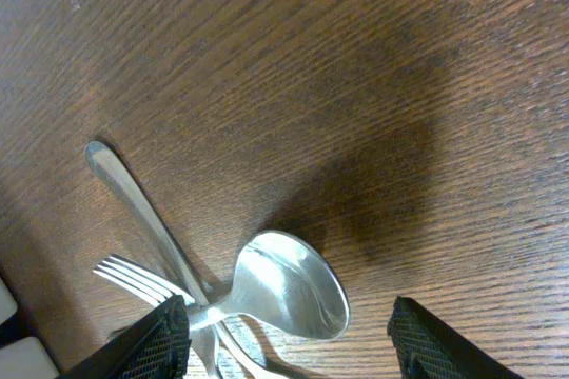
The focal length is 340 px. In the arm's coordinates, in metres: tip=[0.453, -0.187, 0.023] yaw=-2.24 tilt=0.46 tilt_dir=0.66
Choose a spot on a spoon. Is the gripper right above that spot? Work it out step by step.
Spoon: pixel (288, 293)
Where the gripper would land: (321, 268)
Gap right in the picture ≈ -0.012 m
Gap up in the picture ≈ -0.014 m
Picture right, in the arm's axes = (cos(yaw), sin(yaw)) = (cos(-2.24), sin(-2.24)) = (-0.620, -0.784)
Picture up, in the arm's axes = (-sin(yaw), cos(yaw)) = (0.784, -0.620)
Move = gap right × picture right + gap up × picture up = -0.012 × (-0.620, -0.784) + (-0.014) × (0.784, -0.620) = (-0.004, 0.018) m
Target = tip + move = (0.453, -0.187) + (-0.004, 0.018) = (0.449, -0.169) m
Length of the move = √((-0.004)² + 0.018²) = 0.018 m
Lined up (within 0.02 m)? 0.018 < 0.02, so yes
